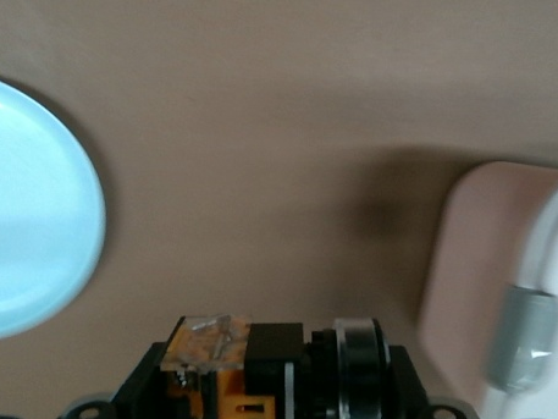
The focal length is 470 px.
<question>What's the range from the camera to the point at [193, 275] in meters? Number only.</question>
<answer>0.388</answer>
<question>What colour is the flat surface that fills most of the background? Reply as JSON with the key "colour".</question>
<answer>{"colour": "brown"}</answer>
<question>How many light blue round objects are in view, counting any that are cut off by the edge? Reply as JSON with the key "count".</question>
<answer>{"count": 1}</answer>
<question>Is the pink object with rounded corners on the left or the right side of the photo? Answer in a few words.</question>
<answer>On the right side</answer>
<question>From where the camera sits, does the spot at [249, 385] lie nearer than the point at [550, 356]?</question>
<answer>Yes</answer>
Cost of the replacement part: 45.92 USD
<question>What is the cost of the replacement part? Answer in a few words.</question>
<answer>45.92 USD</answer>
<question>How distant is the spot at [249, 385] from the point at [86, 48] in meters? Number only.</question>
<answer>0.285</answer>
